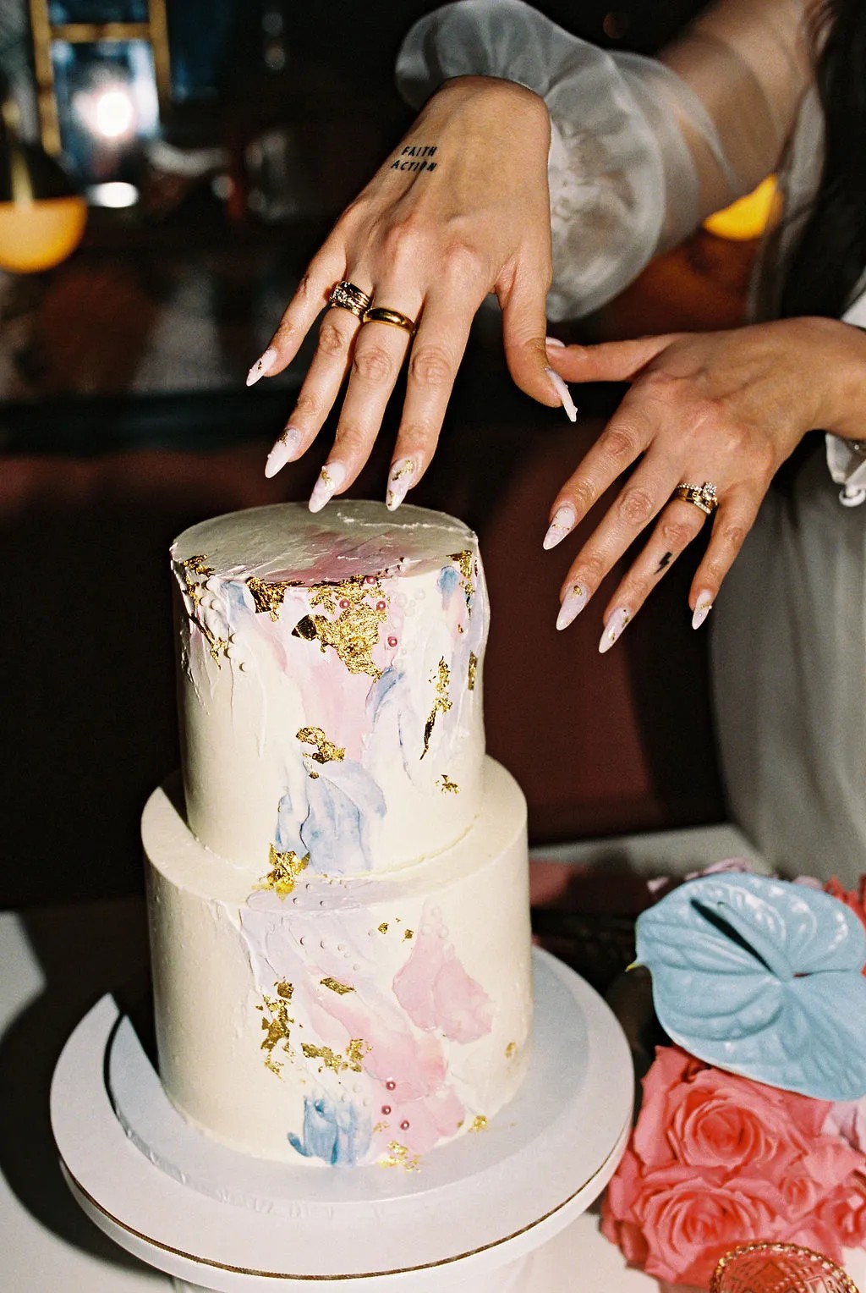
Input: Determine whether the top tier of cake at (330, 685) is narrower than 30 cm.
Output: yes
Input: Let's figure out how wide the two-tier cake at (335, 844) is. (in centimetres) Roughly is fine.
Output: 16
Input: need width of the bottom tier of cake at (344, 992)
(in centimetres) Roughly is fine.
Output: 17
